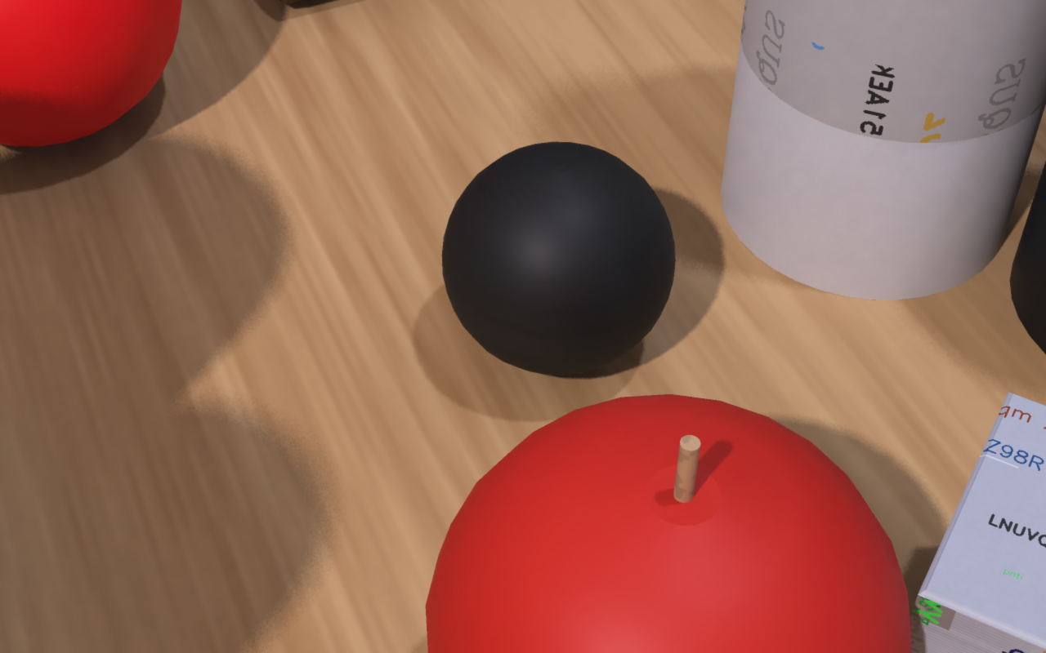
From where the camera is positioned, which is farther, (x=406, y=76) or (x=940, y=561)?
(x=406, y=76)

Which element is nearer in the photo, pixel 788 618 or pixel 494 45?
pixel 788 618

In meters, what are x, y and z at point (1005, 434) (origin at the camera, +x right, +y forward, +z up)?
(0.072, 0.230, -0.016)

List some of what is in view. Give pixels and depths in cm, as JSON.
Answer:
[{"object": "ball", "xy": [558, 258], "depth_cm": 26.2}]

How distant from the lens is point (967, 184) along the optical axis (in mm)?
288

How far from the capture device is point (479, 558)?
200 mm

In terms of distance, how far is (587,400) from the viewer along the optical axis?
288mm

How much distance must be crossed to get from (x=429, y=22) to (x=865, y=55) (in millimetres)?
136

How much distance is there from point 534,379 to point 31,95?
0.379ft

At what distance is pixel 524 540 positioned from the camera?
196mm

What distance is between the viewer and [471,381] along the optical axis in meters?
0.291

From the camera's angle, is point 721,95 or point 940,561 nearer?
point 940,561

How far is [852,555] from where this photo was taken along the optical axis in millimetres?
196

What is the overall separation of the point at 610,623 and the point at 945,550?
0.185ft

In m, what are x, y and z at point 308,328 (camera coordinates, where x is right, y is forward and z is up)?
(-0.042, 0.301, 0.000)

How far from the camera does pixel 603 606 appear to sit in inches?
7.36

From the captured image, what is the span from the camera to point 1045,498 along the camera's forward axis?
0.222 meters

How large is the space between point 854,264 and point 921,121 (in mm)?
37
